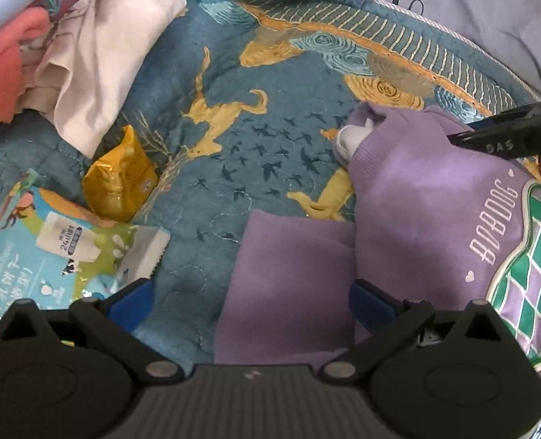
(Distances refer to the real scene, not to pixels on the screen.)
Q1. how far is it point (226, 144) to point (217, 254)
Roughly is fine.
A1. ~0.10 m

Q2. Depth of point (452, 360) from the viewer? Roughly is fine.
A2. ~0.06 m

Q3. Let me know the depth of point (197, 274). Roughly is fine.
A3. ~0.19 m

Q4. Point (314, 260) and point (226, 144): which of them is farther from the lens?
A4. point (226, 144)

